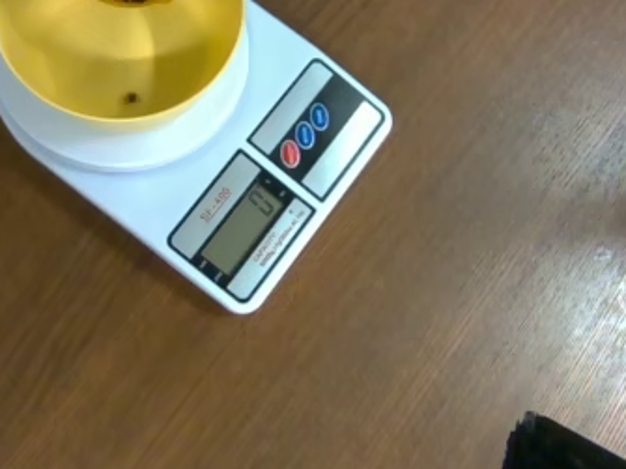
- farther item, pixel (428, 124) vs pixel (243, 428): Pixel (428, 124).
- farther item, pixel (142, 161) vs pixel (350, 217): Pixel (350, 217).
- estimated depth of pixel (137, 152): 30.9 cm.
